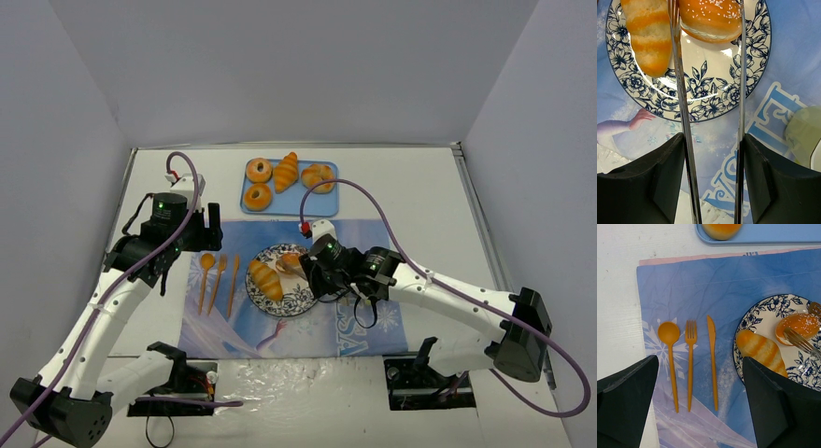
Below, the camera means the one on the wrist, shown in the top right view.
From the hand's current position, the striped bread roll seen at x=649, y=32 is to the left.
Along where the gripper points, the separation between its tips and the blue-flowered plate seen at x=705, y=93 is 109mm.
Distance from the claw tips to the sesame bun seen at x=710, y=16 is estimated at 133mm.
From the hand's current position, the blue-flowered plate seen at x=705, y=93 is to the left.
Ignoring sideways offset, the striped bread roll seen at x=649, y=32 is ahead of the fingertips along the gripper's pointing direction by 130mm.
